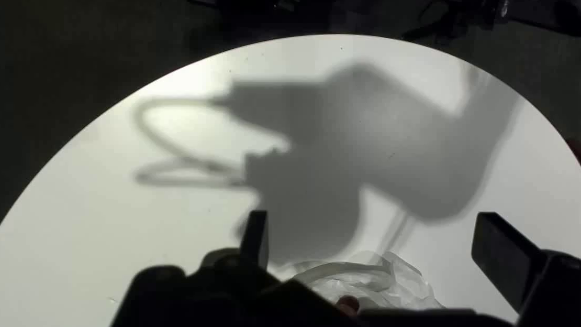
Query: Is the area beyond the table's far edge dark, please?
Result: Yes, the area beyond the far edge is dark.
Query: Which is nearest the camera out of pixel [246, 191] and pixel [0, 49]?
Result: pixel [246, 191]
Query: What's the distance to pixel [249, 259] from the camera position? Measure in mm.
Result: 120 millimeters
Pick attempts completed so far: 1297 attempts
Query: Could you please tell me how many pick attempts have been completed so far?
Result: So far, 1297 pick attempts have been completed.
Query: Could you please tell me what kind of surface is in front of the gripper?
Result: It is a white tabletop with a rounded edge.
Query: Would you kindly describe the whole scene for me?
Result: A pale, round-edged table fills most of the view, with a large grey shadow cast across it. Some crumpled, see-through plastic lies near the bottom, between the dark gripper fingers. The background beyond the table is dark.
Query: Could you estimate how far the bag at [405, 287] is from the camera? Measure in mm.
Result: 509 millimeters
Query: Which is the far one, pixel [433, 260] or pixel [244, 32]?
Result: pixel [244, 32]
